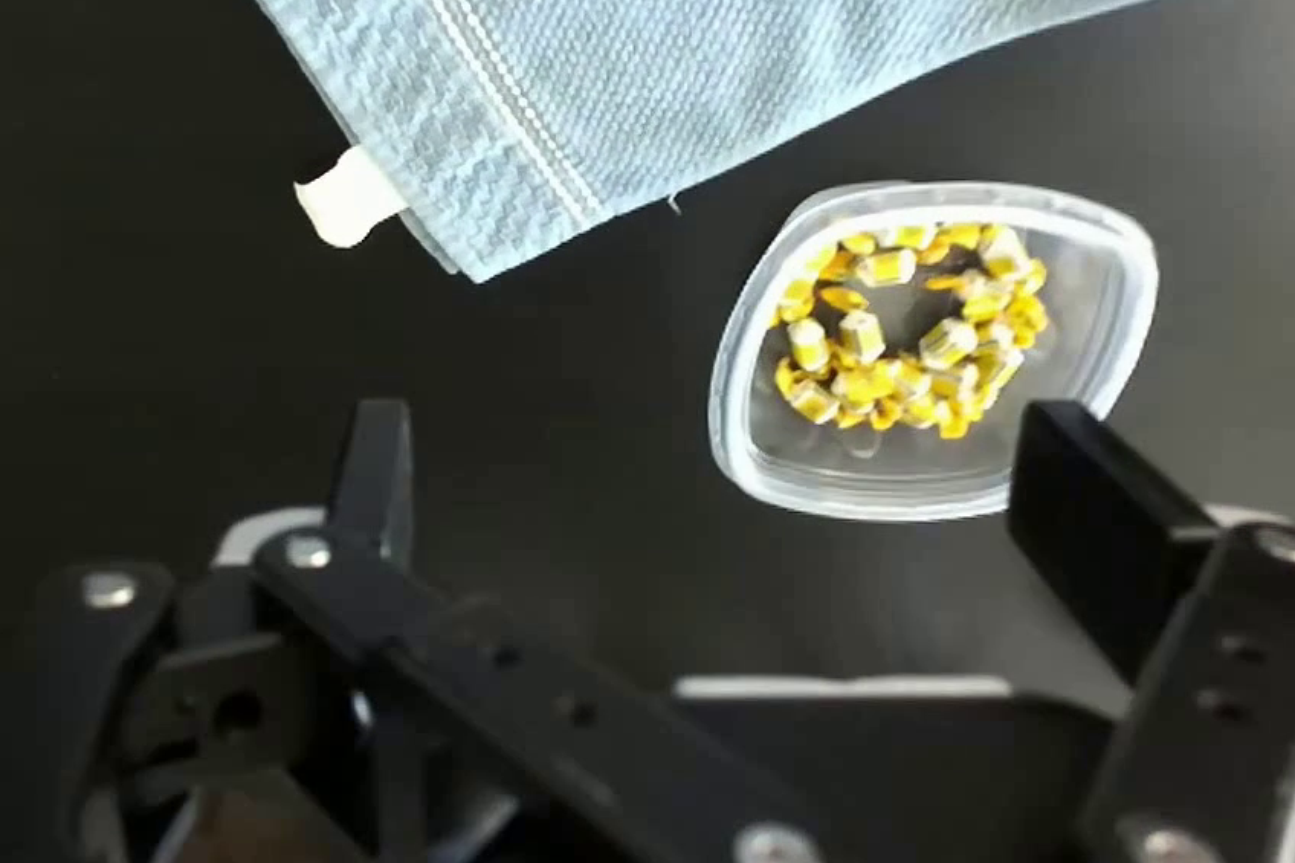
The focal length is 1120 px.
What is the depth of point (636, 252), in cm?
49.9
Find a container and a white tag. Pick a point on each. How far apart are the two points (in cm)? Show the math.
Container: pixel (881, 500), depth ~ 56.6 cm
White tag: pixel (350, 199), depth ~ 47.4 cm
Gap across the image ~ 29.1 cm
Depth gap = 56.6 - 47.4 = 9.2 cm
Total distance = sqrt(gap across the image**2 + depth gap**2) = sqrt(29.1**2 + 9.2**2) = 30.5 cm
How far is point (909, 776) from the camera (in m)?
0.088
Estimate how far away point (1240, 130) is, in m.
0.472
